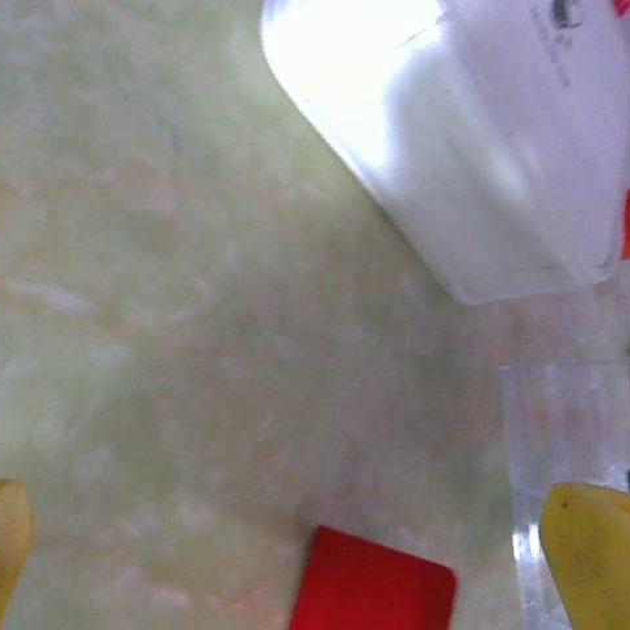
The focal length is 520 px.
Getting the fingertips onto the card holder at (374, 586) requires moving 4 cm right, 15 cm down and 8 cm forward.
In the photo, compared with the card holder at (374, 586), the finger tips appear higher.
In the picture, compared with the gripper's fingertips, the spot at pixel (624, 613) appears lower.
